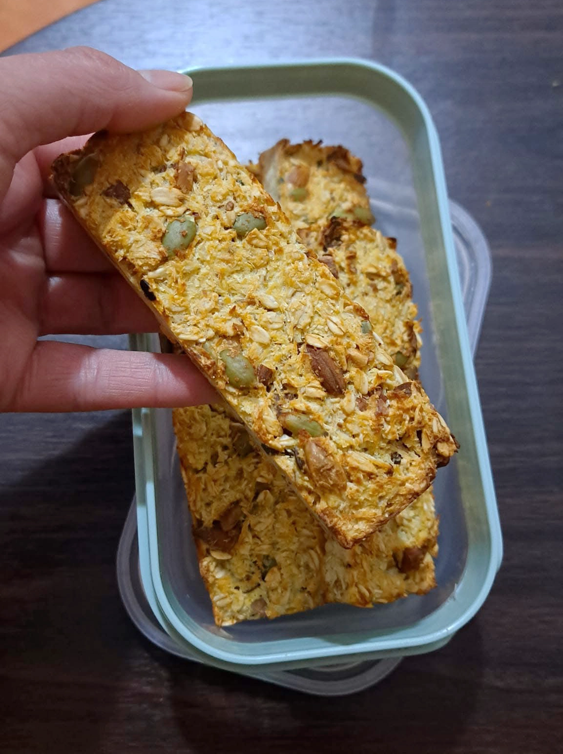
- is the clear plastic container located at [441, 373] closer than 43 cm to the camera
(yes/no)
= yes
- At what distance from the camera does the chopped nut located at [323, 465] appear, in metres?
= 0.219
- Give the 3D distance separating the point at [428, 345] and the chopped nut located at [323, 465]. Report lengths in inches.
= 3.0
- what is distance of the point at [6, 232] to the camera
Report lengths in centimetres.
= 25.1
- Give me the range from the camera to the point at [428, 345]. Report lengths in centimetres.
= 27.9
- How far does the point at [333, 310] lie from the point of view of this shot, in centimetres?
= 23.2
